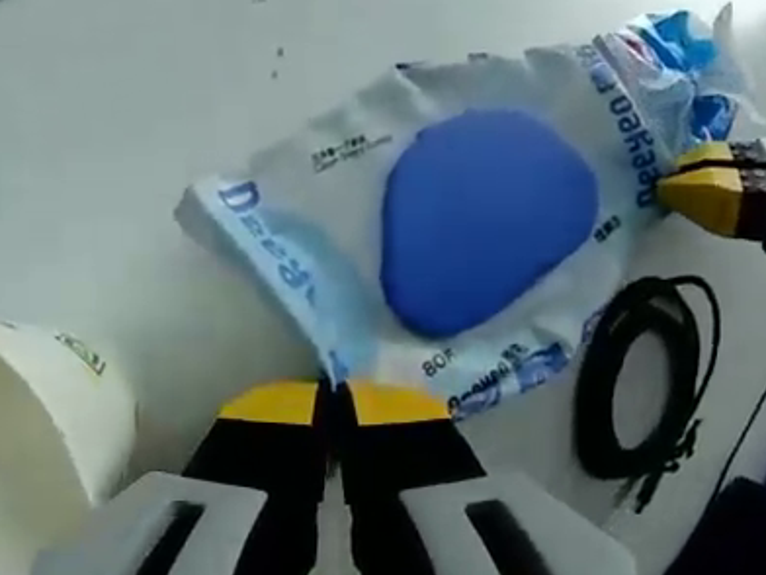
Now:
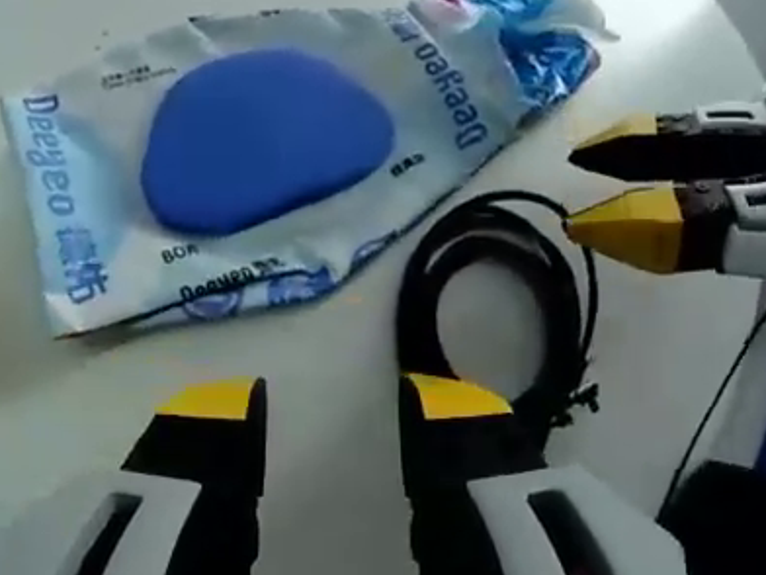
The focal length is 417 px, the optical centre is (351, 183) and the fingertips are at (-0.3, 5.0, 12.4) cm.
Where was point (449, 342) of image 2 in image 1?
[613, 407]
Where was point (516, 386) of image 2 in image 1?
[644, 439]
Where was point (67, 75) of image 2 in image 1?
[264, 151]
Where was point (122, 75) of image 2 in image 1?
[334, 149]
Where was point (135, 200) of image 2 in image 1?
[378, 306]
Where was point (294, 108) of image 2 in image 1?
[521, 181]
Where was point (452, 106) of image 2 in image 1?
[639, 166]
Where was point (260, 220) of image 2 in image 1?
[502, 307]
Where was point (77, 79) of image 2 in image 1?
[277, 156]
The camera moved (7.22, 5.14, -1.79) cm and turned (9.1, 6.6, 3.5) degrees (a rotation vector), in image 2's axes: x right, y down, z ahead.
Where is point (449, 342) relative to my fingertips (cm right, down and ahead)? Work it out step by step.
In image 1: (613, 407)
Lens distortion: too large to triangulate
Depth by eye ≈ 16.5 cm
Right of the camera ≈ 4.2 cm
Down from the camera ≈ 6.8 cm
From the fingertips = (right, down, depth) - fingertips = (4.2, 6.8, 16.5) - (-0.3, 5.0, 12.4) = (4.5, 1.8, 4.1) cm
If I closed now, would that point be between the fingertips? no
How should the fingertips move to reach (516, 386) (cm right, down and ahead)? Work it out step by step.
In image 1: (644, 439)
Lens distortion: too large to triangulate
Depth by eye ≈ 16.4 cm
Right of the camera ≈ 7.6 cm
Down from the camera ≈ 9.3 cm
From the fingertips = (right, down, depth) - fingertips = (7.6, 9.3, 16.4) - (-0.3, 5.0, 12.4) = (7.9, 4.3, 4.0) cm
If I closed now, would that point be between the fingertips? no
